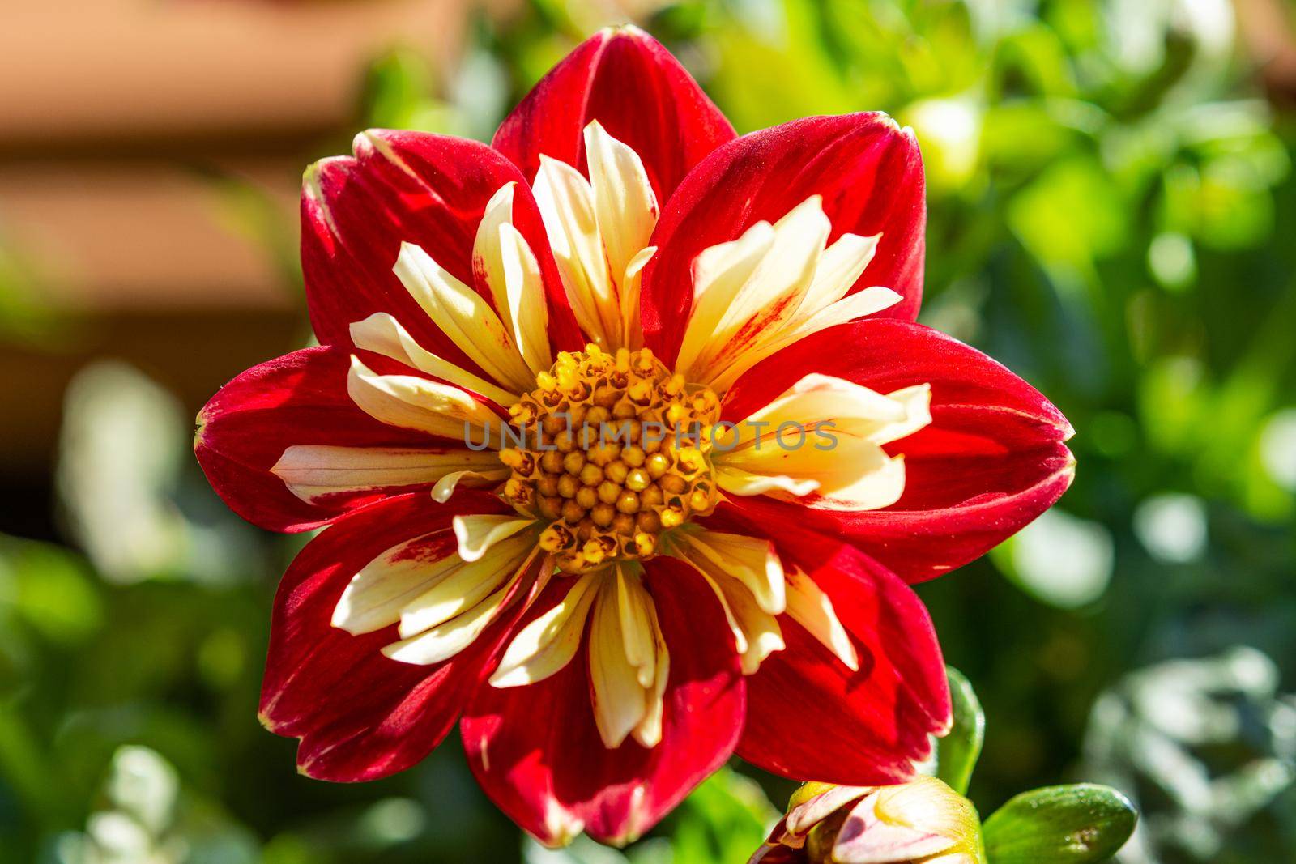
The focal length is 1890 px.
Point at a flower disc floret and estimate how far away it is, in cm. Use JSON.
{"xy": [609, 456], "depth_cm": 18.0}
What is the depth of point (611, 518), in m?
0.177
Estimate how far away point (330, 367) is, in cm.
17.2
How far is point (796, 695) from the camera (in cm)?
16.7
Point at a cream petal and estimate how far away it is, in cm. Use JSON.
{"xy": [373, 468], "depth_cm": 17.0}
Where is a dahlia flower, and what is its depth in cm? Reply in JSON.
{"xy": [624, 449], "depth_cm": 17.9}
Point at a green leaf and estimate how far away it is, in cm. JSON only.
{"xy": [961, 734], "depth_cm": 17.4}
